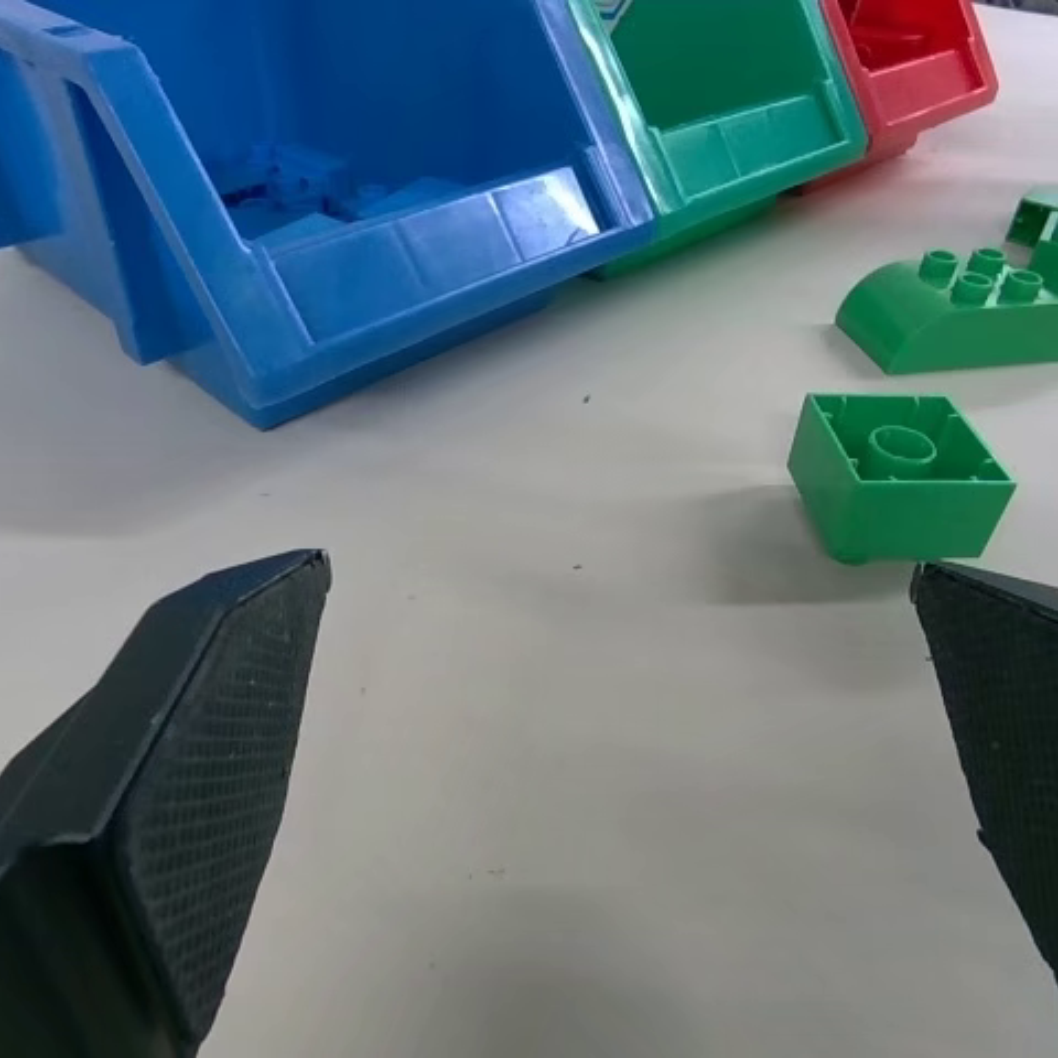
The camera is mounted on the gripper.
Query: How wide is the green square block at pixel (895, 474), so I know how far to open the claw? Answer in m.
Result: 0.040 m
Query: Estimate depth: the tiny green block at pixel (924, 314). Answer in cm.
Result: 22.5 cm
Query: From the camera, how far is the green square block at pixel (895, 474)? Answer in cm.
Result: 16.2 cm
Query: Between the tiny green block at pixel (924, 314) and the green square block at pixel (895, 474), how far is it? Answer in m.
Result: 0.085 m
